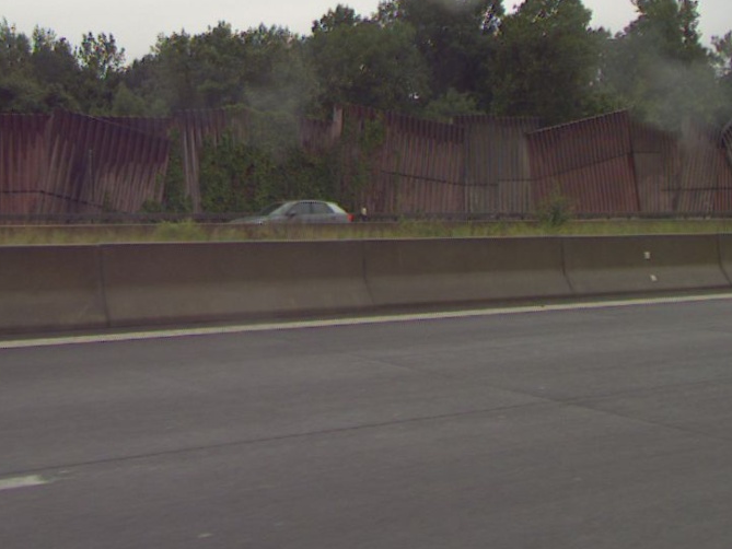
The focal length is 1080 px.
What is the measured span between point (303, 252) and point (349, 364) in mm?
4080

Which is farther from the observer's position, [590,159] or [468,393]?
[590,159]

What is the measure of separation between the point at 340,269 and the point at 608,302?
3300mm

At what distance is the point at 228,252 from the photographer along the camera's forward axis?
11.8 metres

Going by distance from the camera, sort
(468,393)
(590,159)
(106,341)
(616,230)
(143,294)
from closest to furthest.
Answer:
1. (468,393)
2. (106,341)
3. (143,294)
4. (616,230)
5. (590,159)

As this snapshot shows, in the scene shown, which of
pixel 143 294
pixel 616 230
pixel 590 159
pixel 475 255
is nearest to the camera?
pixel 143 294

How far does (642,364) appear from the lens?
941 centimetres

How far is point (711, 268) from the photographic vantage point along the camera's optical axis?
17661 millimetres

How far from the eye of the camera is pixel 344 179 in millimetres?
40366

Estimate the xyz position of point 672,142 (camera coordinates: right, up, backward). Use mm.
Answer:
(14065, 6080, -54289)

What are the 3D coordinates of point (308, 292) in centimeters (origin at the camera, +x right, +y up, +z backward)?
(-68, -20, -1237)

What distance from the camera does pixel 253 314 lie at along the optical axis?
1151 cm

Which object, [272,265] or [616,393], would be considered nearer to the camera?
[616,393]

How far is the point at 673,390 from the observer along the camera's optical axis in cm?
834

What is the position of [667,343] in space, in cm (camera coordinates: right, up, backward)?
(267, -58, -1064)

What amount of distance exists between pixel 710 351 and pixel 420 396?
3657 mm

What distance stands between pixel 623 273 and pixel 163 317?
766cm

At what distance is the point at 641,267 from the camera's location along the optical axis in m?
16.5

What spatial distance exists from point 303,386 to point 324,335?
238cm

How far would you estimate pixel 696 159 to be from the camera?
55204 mm

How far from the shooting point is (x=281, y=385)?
7.84 meters

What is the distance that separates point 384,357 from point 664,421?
8.16 feet

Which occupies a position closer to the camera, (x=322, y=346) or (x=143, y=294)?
(x=322, y=346)
